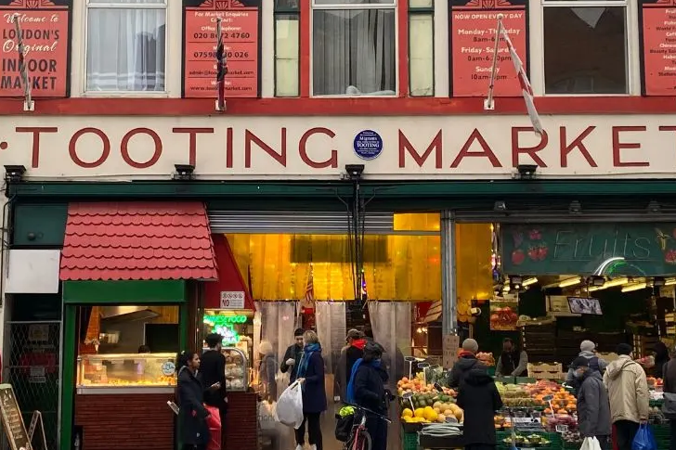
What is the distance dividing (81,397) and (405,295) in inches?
198

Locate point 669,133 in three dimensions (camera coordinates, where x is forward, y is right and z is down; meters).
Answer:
(14.59, 4.99, -1.38)

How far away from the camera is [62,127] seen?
1463 cm

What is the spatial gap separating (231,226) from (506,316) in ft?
15.8

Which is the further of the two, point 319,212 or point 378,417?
point 319,212

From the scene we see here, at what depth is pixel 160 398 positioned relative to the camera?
14.1 m

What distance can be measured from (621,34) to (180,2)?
22.4 ft

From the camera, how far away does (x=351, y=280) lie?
15363 millimetres

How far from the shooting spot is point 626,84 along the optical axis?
14.9 m

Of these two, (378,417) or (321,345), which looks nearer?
(378,417)

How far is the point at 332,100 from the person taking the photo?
1475cm

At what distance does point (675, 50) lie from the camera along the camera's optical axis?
14713 millimetres

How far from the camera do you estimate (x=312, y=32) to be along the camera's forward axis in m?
15.1

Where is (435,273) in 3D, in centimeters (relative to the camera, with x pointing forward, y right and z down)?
(1515, 150, 75)

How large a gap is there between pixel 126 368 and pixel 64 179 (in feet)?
9.62

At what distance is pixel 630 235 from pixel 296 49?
5.83 meters

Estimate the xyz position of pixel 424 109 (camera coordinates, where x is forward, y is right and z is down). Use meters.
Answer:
(14.68, 1.31, -1.75)

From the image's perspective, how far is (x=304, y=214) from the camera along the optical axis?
1478cm

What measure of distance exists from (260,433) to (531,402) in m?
4.31

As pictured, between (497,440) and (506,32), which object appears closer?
(497,440)

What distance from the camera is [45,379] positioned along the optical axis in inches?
569
